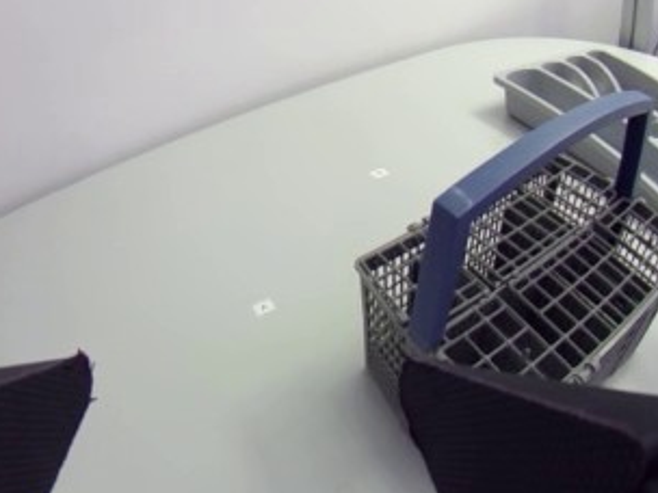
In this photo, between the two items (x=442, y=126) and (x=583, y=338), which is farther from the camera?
(x=442, y=126)

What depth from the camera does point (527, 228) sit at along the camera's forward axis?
32.2 cm

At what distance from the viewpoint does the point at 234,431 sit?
1.166 feet

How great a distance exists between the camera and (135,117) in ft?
2.167

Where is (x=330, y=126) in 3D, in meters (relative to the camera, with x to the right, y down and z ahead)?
(0.004, -0.170, 0.683)

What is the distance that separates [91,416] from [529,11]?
44.93 inches

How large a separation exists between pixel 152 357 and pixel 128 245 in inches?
6.83

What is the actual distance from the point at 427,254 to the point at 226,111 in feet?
1.937

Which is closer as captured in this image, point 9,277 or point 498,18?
point 9,277

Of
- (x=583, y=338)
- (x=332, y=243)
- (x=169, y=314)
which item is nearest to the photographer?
(x=583, y=338)

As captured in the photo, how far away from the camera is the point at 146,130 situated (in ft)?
2.237

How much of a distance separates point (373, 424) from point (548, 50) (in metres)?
0.826

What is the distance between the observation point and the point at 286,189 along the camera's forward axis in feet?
1.903

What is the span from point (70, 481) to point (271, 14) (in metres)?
0.668

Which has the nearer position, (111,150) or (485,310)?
(485,310)

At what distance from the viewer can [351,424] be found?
1.163 ft

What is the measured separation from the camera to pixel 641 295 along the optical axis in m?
0.270

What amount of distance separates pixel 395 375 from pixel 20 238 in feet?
1.697

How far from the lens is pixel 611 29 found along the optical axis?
1206mm

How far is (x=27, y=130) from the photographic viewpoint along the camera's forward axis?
1.891ft

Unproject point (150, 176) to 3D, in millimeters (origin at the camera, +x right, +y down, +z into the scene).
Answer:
(-243, -97, 636)

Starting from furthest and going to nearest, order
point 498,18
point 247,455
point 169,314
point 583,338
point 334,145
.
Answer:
point 498,18 → point 334,145 → point 169,314 → point 247,455 → point 583,338

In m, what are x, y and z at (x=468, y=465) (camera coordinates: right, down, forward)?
(0.027, 0.039, 0.080)
